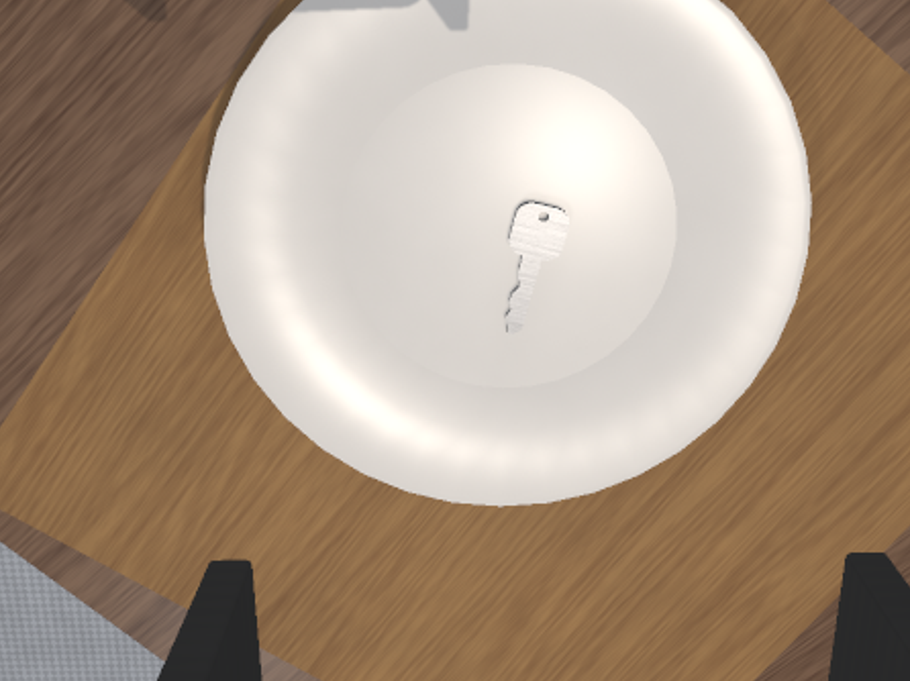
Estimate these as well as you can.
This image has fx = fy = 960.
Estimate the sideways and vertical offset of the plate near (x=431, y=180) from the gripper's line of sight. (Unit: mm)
Left: 25mm, then up: 6mm
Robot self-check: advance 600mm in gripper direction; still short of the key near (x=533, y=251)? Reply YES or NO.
NO
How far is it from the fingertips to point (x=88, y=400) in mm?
Around 326mm
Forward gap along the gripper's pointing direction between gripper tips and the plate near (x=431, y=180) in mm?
Around 262mm
